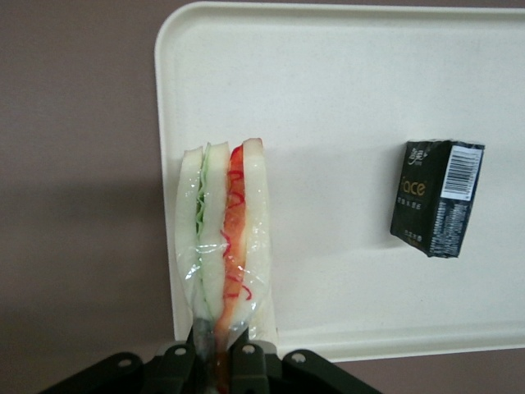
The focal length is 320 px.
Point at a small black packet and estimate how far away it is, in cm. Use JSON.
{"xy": [435, 198], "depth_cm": 21.4}
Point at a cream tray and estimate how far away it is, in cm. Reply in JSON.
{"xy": [328, 98], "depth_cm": 23.6}
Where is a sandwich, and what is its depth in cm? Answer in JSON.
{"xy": [223, 238], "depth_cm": 13.6}
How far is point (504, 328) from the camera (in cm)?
28.3
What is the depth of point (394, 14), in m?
0.23
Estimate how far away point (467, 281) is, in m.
0.27
